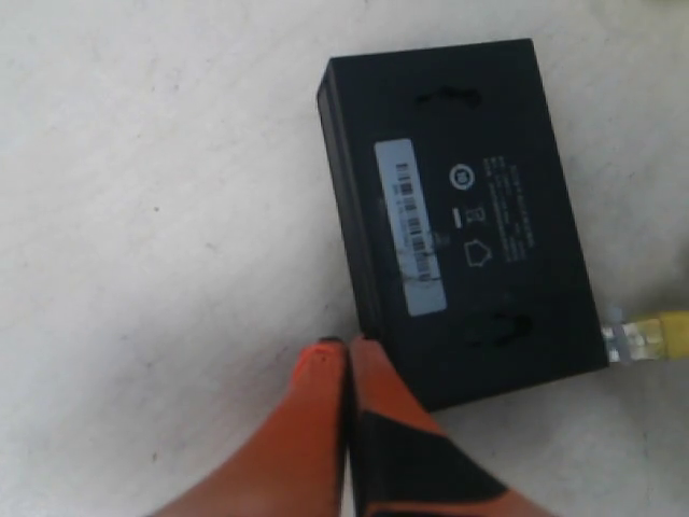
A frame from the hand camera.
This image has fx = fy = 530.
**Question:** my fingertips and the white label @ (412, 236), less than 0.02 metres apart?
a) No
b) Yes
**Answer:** a) No

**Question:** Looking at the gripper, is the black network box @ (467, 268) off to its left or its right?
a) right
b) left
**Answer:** a) right

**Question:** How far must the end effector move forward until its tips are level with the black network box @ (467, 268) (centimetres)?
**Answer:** 0.8 centimetres.

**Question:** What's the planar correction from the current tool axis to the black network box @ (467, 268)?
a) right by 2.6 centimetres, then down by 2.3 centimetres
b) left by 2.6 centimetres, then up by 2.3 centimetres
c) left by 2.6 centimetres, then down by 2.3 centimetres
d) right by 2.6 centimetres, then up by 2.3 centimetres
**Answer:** d) right by 2.6 centimetres, then up by 2.3 centimetres

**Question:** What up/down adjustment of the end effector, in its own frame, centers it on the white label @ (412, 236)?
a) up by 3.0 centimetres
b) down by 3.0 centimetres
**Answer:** a) up by 3.0 centimetres

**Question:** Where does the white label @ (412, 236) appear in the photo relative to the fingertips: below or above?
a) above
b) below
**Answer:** a) above

